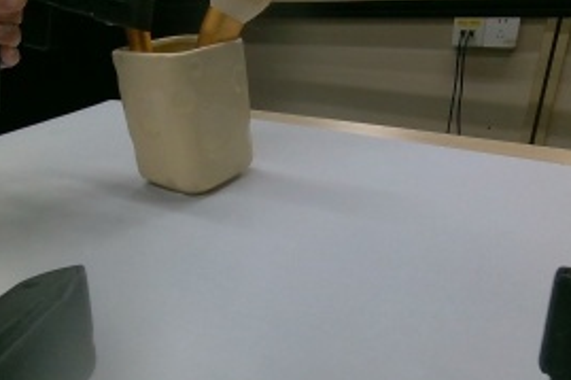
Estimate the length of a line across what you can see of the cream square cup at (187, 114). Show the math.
True size: about 9.7 cm
Edge pixels: (127, 122), (249, 106)
Size in pixels = sqrt((249 - 127)^2 + (122 - 106)^2) = 123 px
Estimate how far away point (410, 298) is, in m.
0.242
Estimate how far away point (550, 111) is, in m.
1.298
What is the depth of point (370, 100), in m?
1.543
